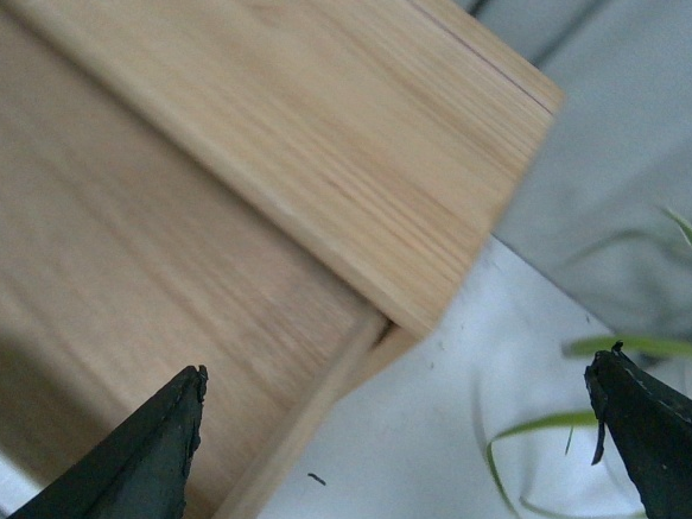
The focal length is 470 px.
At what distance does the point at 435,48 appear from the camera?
0.320 m

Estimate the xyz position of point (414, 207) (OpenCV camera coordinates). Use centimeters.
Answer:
(3.3, -2.5, 22.7)

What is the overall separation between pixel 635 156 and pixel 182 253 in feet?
1.305

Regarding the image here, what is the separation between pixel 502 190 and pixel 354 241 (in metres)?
0.109

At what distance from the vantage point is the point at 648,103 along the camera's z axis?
393 millimetres

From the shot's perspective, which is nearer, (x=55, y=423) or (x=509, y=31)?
(x=55, y=423)

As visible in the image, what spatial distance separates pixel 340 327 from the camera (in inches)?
10.74

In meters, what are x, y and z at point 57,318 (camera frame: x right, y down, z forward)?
(-0.136, 0.028, 0.218)

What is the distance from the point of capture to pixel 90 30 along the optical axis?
0.664 feet

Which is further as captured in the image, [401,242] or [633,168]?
[633,168]

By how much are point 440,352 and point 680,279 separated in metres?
0.251

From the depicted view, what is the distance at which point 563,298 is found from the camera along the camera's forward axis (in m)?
0.581

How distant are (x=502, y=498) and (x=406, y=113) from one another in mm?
340

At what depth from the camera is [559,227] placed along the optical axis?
521mm

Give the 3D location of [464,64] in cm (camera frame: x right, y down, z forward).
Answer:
(8.1, -13.3, 32.4)

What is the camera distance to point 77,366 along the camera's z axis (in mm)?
211

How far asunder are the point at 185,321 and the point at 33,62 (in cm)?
19.4

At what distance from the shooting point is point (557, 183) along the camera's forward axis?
0.488 metres

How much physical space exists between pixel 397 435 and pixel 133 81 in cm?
33.2

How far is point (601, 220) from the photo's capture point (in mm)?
485

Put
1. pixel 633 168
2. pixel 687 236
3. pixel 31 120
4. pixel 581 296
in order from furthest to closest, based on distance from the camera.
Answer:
pixel 581 296 → pixel 633 168 → pixel 687 236 → pixel 31 120

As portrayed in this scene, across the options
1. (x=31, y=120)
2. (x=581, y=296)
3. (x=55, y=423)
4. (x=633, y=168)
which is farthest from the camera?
(x=581, y=296)

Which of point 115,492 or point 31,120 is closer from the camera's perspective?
point 115,492
